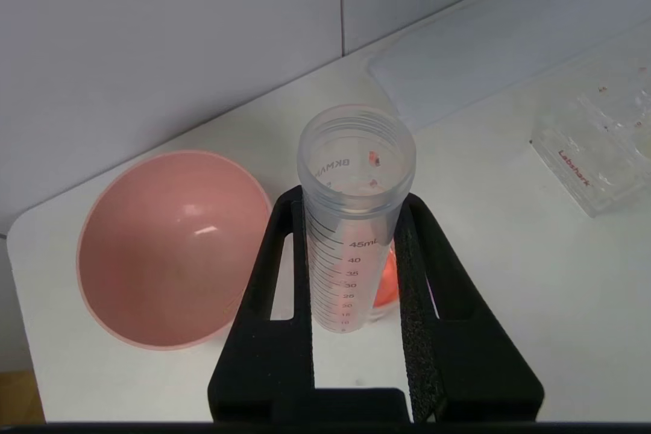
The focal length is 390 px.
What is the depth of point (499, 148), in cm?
36.5
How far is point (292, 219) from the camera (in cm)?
11.7
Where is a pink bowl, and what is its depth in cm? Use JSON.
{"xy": [178, 216], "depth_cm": 35.0}
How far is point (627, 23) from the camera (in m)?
0.394
